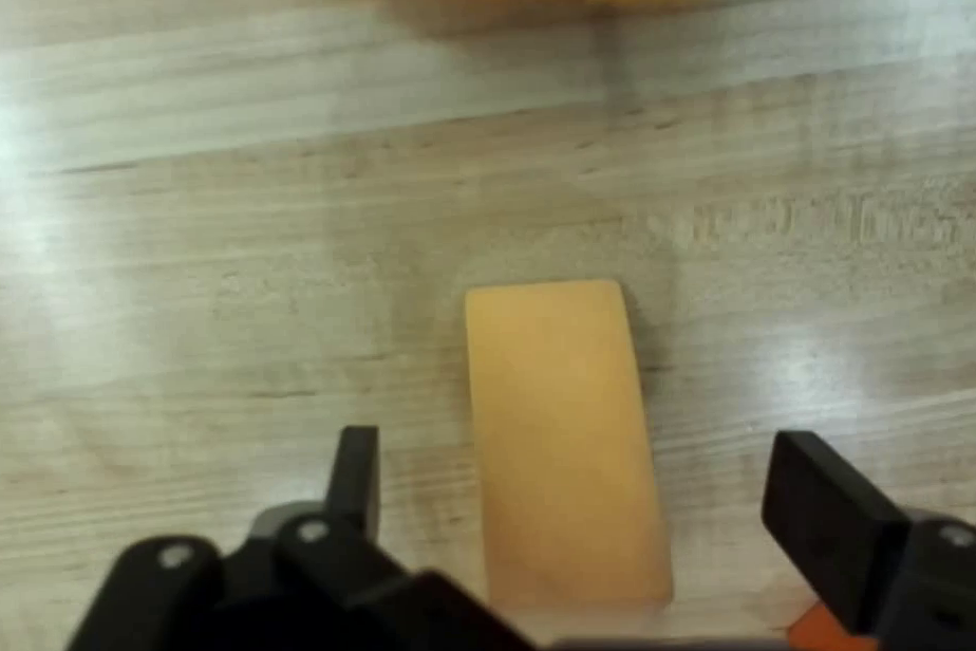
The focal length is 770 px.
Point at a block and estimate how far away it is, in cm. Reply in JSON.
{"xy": [569, 449], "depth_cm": 16.1}
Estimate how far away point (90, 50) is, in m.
0.176
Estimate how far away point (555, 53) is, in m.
0.175
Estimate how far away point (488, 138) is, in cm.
18.1
